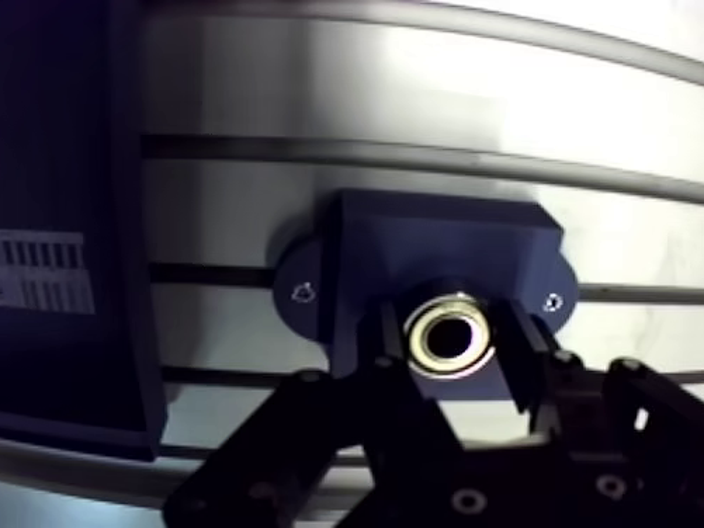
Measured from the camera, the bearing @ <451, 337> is 7.1in away.
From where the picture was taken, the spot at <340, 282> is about 6.9in away.
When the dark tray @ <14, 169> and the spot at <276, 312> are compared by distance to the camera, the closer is the dark tray @ <14, 169>.
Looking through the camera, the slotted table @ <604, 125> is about 7.0in away.
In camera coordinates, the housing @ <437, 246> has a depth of 6.7in.
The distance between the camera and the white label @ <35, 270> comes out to 7.4in.
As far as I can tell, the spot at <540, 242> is 6.8in from the camera.
